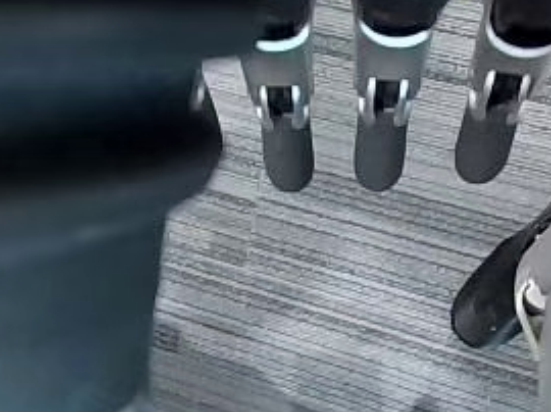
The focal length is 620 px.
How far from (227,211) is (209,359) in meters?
0.157

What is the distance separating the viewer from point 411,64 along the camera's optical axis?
153mm

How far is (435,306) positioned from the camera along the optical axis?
57.1 cm

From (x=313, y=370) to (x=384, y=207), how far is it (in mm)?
178

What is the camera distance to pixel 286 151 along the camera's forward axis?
0.183 m

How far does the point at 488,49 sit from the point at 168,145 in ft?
0.318

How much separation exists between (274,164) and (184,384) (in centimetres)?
51.5

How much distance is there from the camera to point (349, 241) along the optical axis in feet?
1.976

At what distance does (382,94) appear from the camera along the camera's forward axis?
0.164 metres

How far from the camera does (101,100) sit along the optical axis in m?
0.054

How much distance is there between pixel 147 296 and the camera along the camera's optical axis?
64mm

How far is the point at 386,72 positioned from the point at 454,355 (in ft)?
1.526

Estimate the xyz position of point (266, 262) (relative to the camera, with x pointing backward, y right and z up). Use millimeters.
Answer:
(-629, -9, -57)

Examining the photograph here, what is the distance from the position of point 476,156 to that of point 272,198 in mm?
465

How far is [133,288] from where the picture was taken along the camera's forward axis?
2.41 inches

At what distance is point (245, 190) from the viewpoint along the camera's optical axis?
640 mm

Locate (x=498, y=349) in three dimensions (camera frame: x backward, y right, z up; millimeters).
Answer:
(-550, 210, -133)

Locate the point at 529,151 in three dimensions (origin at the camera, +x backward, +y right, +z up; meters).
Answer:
(-0.557, 0.230, 0.049)
